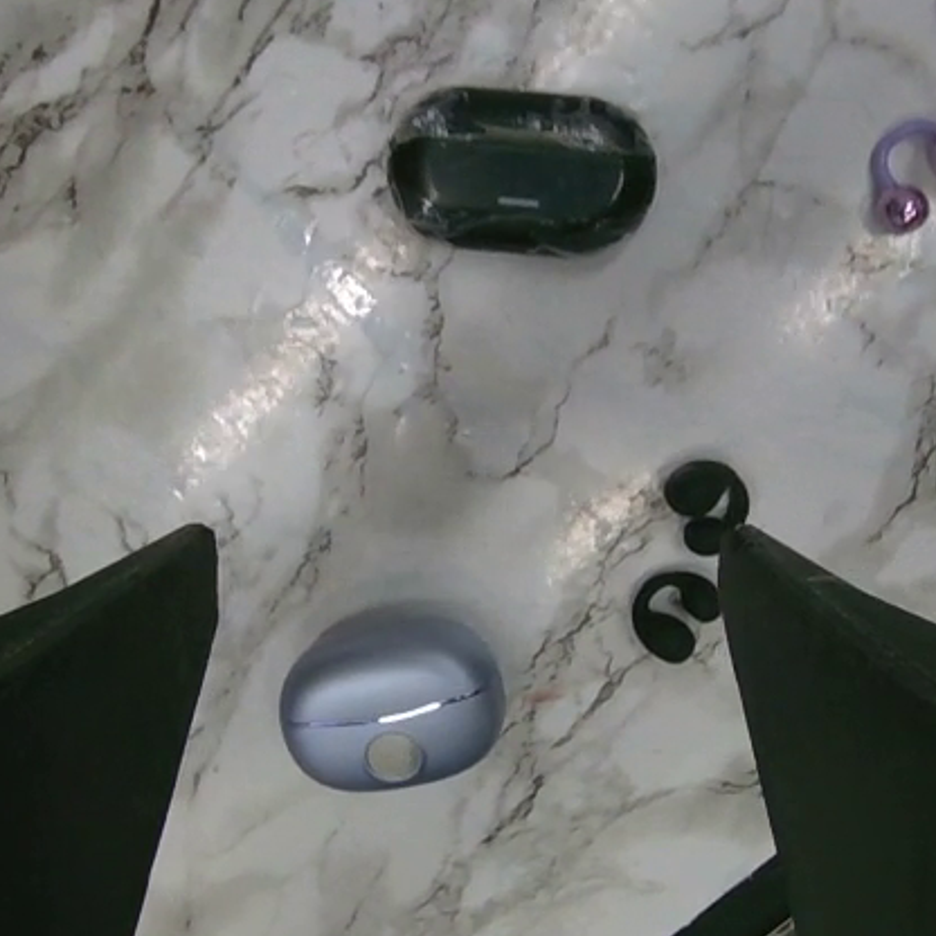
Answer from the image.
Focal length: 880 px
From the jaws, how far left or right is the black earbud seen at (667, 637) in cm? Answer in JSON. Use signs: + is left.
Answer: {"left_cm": -5.2}
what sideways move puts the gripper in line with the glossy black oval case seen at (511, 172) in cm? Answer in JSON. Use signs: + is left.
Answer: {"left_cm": -0.8}
